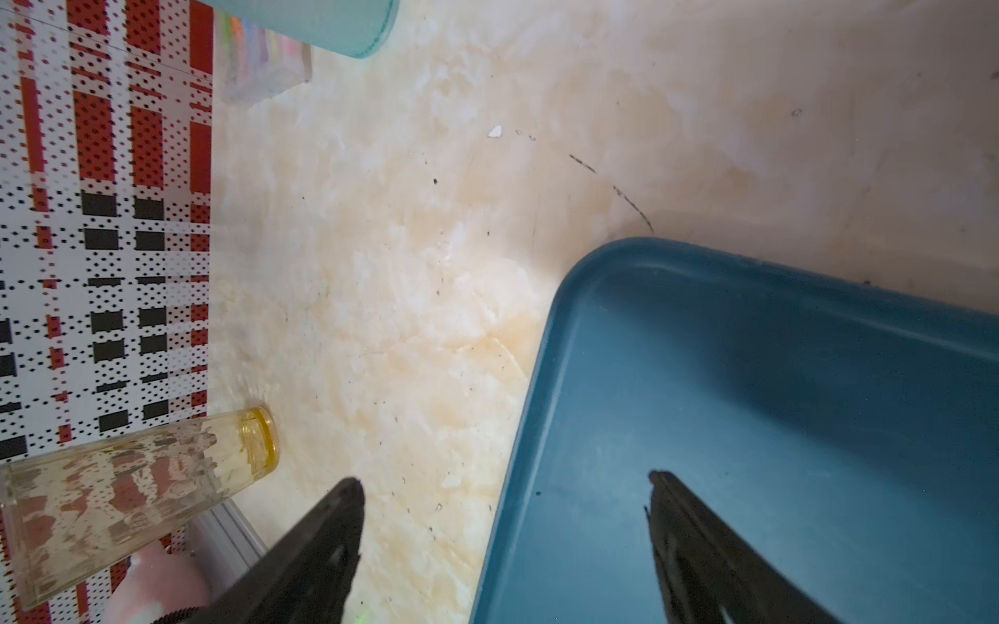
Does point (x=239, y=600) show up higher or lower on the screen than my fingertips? lower
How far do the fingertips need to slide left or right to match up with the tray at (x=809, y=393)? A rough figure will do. 0.10 m right
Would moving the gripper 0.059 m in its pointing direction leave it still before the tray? no
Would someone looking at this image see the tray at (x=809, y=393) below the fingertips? no
